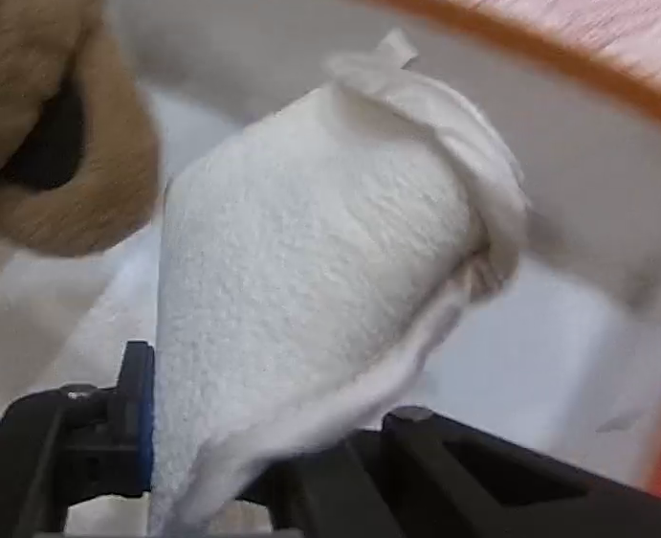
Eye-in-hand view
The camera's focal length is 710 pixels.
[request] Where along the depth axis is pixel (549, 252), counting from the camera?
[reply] approx. 282 millimetres
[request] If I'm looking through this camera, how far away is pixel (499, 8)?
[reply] approx. 373 millimetres
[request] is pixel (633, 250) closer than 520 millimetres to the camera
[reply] yes
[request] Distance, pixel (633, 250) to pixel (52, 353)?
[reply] approx. 233 millimetres
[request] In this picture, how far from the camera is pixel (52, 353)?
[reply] approx. 282 millimetres
